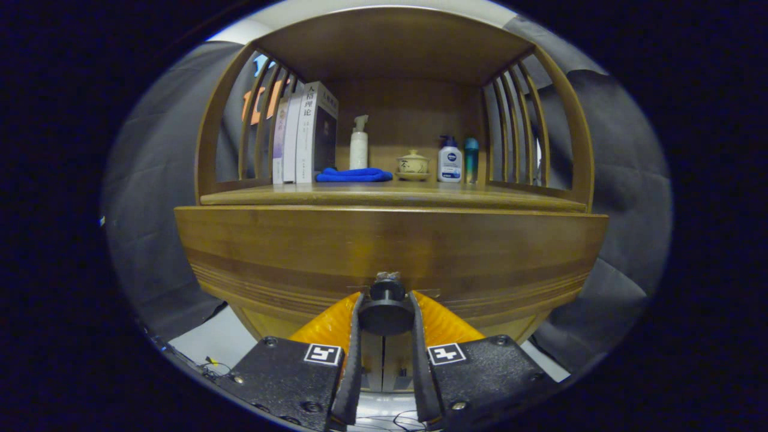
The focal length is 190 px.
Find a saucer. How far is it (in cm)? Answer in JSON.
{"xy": [412, 177], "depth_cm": 42.2}
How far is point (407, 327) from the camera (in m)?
0.101
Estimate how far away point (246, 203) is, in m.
0.149
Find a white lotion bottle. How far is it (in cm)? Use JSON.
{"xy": [449, 160], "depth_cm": 44.6}
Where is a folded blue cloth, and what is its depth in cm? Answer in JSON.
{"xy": [354, 175], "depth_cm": 36.0}
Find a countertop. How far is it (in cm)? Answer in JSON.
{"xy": [390, 195], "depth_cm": 14.7}
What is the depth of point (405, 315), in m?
0.103
